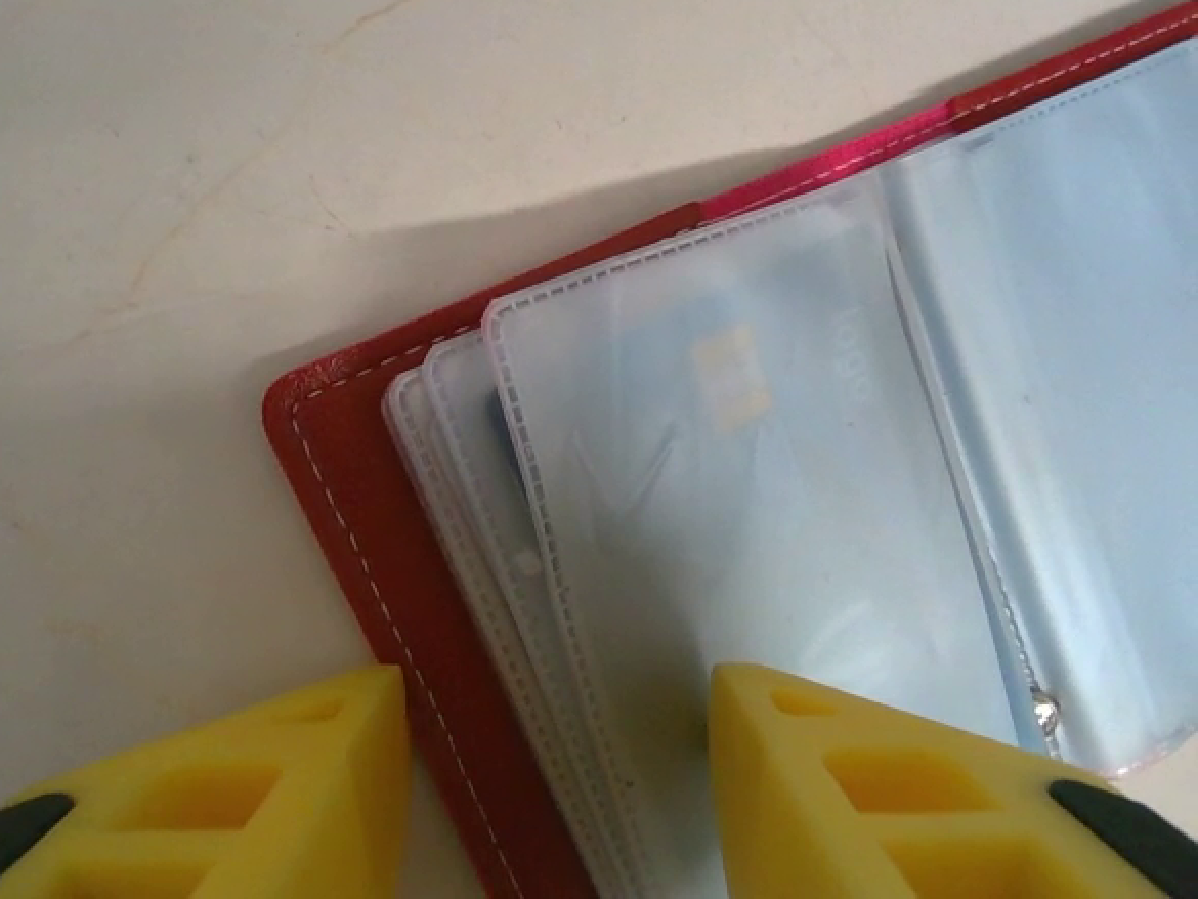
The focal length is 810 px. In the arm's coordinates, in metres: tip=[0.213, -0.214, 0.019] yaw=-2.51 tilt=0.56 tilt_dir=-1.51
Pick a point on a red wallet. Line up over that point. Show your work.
Red wallet: pixel (326, 429)
Where the gripper would land: (557, 706)
Offset right in the picture ≈ -0.024 m
Offset up in the picture ≈ 0.033 m
Picture right, in the arm's axes = (cos(yaw), sin(yaw)) = (cos(-2.51), sin(-2.51)) = (-0.807, -0.590)
Picture up, in the arm's axes = (-sin(yaw), cos(yaw)) = (0.590, -0.807)
Move = offset right × picture right + offset up × picture up = -0.024 × (-0.807, -0.590) + 0.033 × (0.590, -0.807) = (0.039, -0.012) m
Target = tip + move = (0.213, -0.214) + (0.039, -0.012) = (0.252, -0.226) m
Distance to move = √(0.039² + (-0.012)²) = 0.041 m
Lined up already (within 0.02 m)? 0.041 ≥ 0.02, so no
